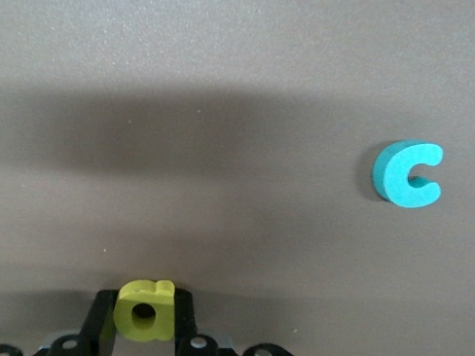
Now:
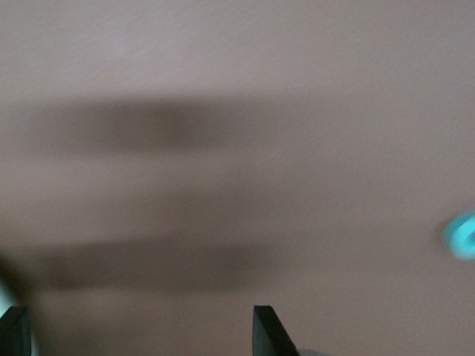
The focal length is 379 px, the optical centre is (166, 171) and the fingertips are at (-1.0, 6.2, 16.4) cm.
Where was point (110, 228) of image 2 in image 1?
out of view
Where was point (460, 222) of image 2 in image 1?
[391, 154]
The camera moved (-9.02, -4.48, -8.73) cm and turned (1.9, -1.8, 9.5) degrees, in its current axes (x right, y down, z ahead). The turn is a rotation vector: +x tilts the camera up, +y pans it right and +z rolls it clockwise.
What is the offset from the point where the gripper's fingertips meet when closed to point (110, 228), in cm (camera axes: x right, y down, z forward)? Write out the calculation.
Match in image 1: out of view, so can't triangulate
Estimated depth ≈ 22.4 cm
Right of the camera = (x - centre x) · depth / focal length = (110 - 166) · 22.4 / 379 = -3.3 cm
Down from the camera = (y - centre y) · depth / focal length = (228 - 171) · 22.4 / 379 = 3.4 cm
Offset = (right, down, depth) - fingertips = (-3.3, 3.4, 22.4) - (-1.0, 6.2, 16.4) = (-2.3, -2.8, 6.0) cm
Between the fingers? no
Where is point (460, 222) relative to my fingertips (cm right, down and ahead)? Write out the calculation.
Match in image 1: (391, 154)
Lens distortion: small
Without the rotation = (391, 154) rotated by (-1.9, 1.8, -9.5) degrees = (402, 128)
Disparity in y = 128 - 222 = -94 px
Pixels from centre = 128 - 171 = -43 px
Depth = (focal length · move down - pixels from centre · move ahead) / disparity = (379 · (-4.48) - (-43) · (-8.73)) / (-94) = (-1697.92 - 375.39) / (-94) = -2073.31 / (-94) = 22.1 cm
Right of the camera ≈ 17.4 cm
Down from the camera ≈ 3.0 cm
Offset = (right, down, depth) - fingertips = (17.4, 3.0, 22.1) - (-1.0, 6.2, 16.4) = (18.4, -3.2, 5.7) cm
Between the fingers? no
